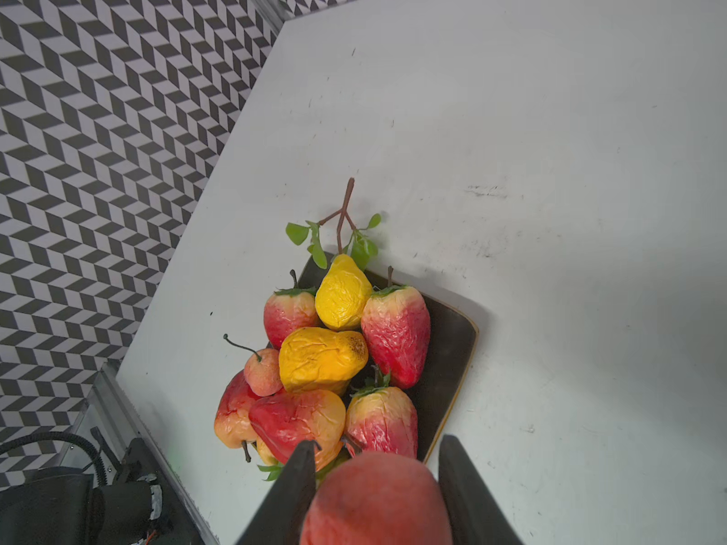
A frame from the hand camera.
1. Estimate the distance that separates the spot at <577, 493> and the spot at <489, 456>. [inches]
2.1 inches.
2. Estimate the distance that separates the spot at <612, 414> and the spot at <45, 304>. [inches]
31.4 inches.
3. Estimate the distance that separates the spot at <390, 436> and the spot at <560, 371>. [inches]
5.1 inches.
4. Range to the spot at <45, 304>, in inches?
20.6 inches.
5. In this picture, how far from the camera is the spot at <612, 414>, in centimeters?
20.2 centimeters.
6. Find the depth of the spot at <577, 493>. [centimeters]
19.8 centimeters.
